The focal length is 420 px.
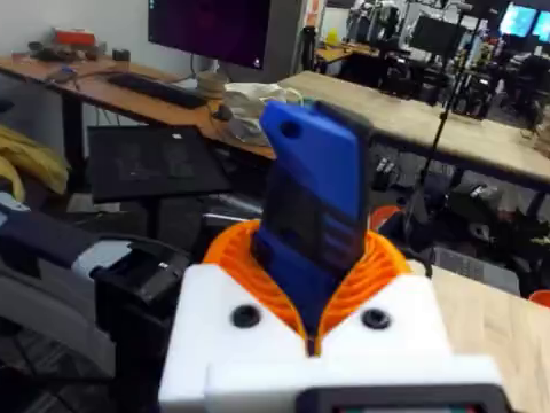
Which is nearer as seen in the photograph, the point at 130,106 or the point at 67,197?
the point at 130,106

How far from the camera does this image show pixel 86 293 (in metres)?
0.373

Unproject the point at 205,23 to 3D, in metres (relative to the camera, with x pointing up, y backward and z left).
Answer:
(0.798, -1.838, 0.301)

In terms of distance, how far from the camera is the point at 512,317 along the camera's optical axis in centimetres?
75.0

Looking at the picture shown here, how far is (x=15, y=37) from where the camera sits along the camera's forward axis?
193.3 cm

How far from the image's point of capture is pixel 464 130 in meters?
2.129

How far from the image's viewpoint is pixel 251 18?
5.685ft

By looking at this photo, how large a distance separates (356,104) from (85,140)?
152.3 centimetres

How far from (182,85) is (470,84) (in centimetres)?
174.3

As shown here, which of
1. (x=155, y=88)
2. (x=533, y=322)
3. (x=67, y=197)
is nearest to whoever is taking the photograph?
(x=533, y=322)

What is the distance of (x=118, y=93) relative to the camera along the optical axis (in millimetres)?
1761

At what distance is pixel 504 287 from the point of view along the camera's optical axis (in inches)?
41.82

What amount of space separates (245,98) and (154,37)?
0.833m

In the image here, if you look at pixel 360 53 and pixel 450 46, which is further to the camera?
pixel 360 53

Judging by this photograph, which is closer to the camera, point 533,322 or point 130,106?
point 533,322

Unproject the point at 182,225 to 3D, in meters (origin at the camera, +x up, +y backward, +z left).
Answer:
(-0.096, -2.177, 0.469)

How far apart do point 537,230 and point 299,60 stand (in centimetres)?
184.4

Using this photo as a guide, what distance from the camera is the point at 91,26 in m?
2.281

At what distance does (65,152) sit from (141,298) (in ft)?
7.340

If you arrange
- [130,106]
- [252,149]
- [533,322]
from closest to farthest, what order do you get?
[533,322] < [252,149] < [130,106]

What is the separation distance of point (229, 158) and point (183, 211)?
33.51 inches

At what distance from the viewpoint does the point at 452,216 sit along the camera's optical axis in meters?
2.418

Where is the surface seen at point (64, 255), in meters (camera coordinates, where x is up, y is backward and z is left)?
(-0.042, -0.378, 0.183)
